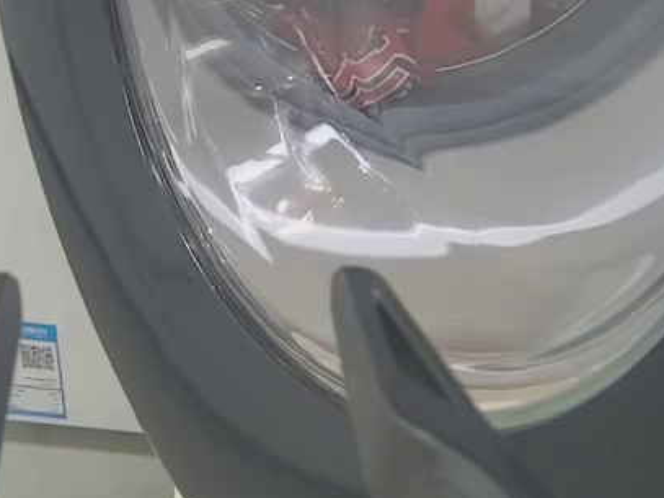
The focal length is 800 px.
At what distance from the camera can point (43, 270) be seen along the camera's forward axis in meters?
0.504

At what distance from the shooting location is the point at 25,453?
23.65 inches

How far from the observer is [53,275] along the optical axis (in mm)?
508

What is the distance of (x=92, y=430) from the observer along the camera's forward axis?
61.5cm

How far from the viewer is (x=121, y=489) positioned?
0.592m
